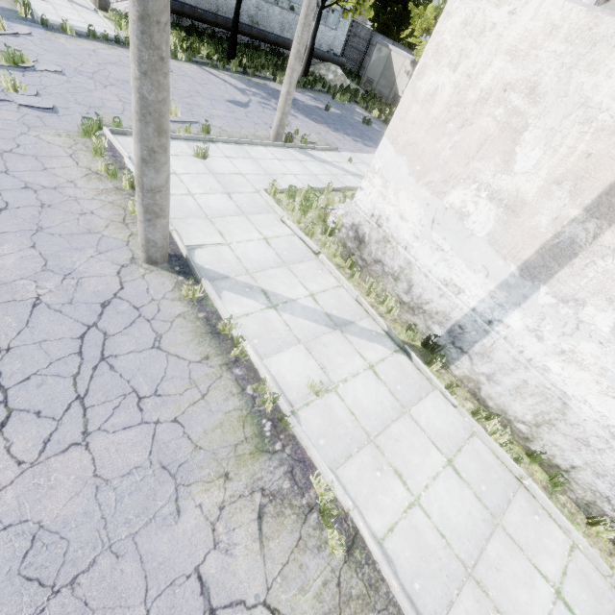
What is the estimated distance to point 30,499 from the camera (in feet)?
10.5

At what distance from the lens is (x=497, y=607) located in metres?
3.94

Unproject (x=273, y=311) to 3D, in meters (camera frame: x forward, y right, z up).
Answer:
(6.07, -0.67, -0.09)

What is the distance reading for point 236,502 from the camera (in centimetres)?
377

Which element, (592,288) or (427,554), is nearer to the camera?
(427,554)

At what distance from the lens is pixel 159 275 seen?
5738 mm

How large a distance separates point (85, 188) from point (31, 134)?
2431 millimetres

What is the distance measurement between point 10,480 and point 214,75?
18204 millimetres

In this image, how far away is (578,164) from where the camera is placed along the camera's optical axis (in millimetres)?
4277

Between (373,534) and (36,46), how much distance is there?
17.1 metres

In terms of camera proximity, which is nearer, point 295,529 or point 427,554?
point 295,529

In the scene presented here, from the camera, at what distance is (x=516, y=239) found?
16.6 feet

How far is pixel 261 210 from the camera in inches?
331

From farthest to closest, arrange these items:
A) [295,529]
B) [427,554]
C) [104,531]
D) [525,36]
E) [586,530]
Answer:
[586,530], [525,36], [427,554], [295,529], [104,531]

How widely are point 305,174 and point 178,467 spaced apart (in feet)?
32.7

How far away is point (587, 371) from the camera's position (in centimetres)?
478

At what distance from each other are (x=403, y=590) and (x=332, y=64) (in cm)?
3103

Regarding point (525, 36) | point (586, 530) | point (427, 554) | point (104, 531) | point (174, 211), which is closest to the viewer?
point (104, 531)

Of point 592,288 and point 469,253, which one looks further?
point 469,253

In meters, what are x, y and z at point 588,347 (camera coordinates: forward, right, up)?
(4.70, 4.30, -0.61)

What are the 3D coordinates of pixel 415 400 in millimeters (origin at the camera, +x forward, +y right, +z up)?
(5766, 2027, -1739)

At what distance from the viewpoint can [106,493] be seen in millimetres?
3422

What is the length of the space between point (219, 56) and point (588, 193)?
19739 millimetres
